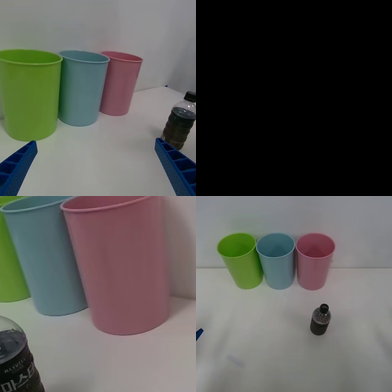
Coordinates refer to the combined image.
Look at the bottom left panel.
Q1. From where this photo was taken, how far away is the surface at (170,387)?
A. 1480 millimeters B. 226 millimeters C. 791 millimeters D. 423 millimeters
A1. D

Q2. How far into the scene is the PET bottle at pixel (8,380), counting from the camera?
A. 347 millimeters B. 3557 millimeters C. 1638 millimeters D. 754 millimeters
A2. A

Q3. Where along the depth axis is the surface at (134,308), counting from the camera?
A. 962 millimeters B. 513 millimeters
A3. B

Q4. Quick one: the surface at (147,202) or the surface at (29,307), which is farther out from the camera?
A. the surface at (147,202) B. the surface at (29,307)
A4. B

